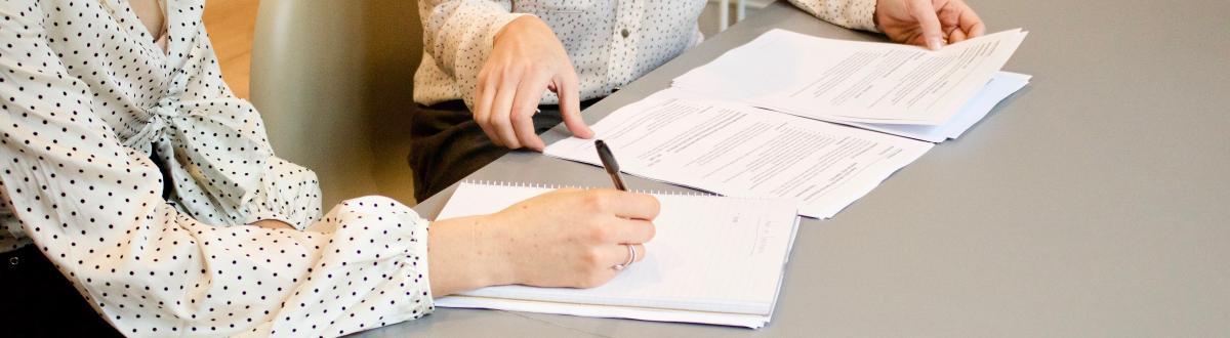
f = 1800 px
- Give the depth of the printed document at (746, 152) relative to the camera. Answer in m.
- Its depth is about 1.365 m.
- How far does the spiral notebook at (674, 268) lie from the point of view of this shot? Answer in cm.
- 116.4 cm or so.
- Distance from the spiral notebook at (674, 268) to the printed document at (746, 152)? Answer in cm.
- About 22.4 cm apart.
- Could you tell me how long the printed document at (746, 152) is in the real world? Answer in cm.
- I'd guess 28.0 cm.
